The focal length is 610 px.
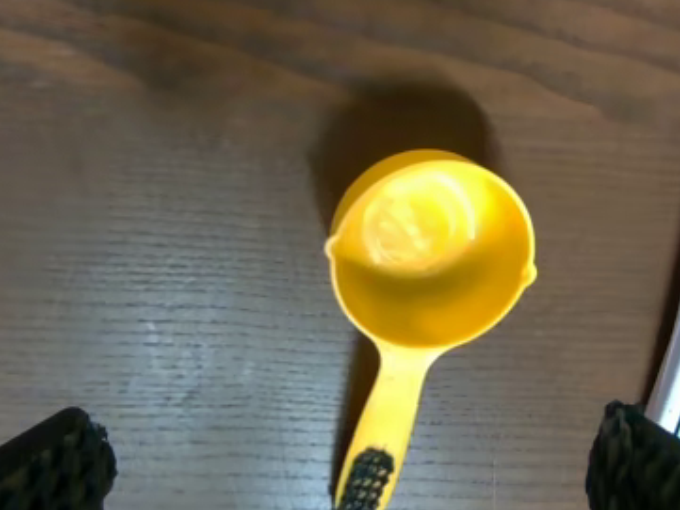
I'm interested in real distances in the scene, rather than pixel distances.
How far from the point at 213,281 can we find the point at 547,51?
0.462ft

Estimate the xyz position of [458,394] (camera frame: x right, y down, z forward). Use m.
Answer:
(0.046, 0.054, 0.238)

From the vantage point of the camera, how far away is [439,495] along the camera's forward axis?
248 mm

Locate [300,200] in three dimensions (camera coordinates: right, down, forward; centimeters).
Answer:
(-1.3, -1.9, 21.0)

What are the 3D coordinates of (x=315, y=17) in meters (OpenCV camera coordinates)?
(-0.008, -0.077, 0.195)

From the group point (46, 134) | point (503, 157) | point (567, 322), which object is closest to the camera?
point (46, 134)

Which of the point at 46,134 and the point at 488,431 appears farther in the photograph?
the point at 488,431

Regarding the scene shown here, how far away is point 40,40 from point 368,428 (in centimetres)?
16.5

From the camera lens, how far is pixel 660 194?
229 mm

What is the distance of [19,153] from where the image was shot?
193 millimetres

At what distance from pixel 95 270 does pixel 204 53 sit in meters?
0.08

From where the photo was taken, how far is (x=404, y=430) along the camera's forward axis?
0.715ft

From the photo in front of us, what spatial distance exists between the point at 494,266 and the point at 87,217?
5.34 inches

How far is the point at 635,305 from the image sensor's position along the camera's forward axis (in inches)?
9.43

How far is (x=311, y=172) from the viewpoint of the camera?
8.18 inches

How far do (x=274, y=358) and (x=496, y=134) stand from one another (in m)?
0.11

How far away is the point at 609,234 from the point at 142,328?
175mm

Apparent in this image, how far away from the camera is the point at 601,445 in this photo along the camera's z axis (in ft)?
0.32

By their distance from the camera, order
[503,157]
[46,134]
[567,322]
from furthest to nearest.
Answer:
[567,322] → [503,157] → [46,134]

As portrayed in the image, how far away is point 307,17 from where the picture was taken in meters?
0.20

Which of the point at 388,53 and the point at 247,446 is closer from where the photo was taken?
the point at 388,53

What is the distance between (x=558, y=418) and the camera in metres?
0.25

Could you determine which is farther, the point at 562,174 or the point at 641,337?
the point at 641,337
